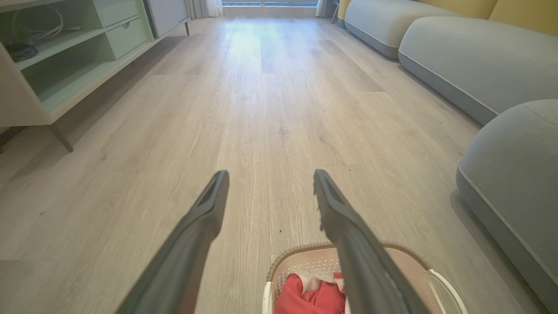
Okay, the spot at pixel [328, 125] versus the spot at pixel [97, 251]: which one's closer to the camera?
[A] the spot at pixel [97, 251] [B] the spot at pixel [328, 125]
A
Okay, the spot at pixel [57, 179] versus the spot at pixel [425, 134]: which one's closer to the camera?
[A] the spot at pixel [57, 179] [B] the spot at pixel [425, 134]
A
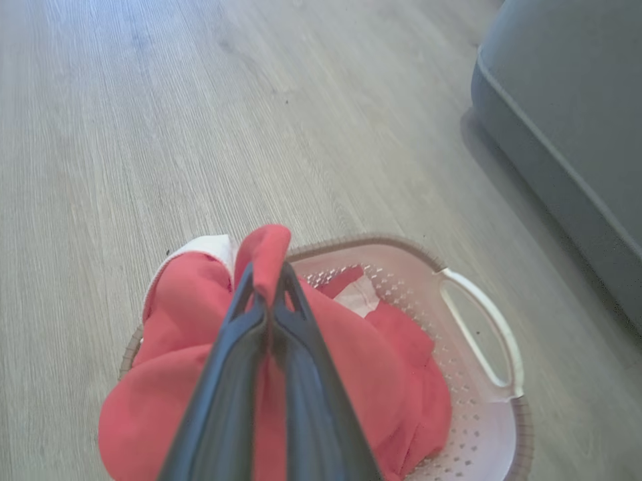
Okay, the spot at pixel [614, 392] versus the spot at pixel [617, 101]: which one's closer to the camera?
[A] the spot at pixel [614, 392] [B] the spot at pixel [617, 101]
B
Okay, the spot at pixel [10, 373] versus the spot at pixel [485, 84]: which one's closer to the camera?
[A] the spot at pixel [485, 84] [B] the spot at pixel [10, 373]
B
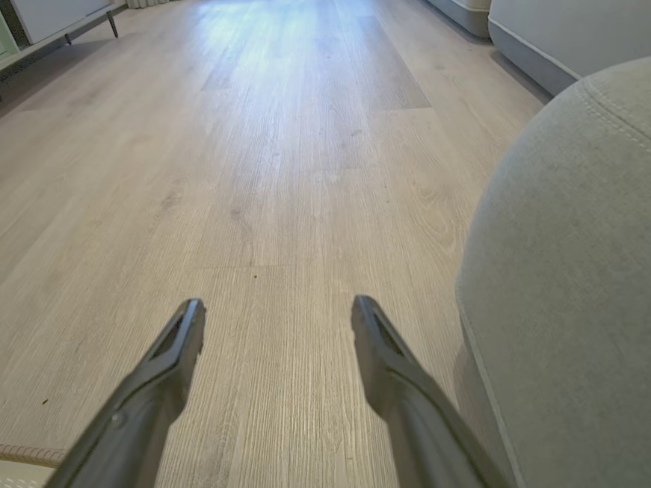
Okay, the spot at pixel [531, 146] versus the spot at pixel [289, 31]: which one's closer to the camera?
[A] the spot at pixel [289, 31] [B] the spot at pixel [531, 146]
B
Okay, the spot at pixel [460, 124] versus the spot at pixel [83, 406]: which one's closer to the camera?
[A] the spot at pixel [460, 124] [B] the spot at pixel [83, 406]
B
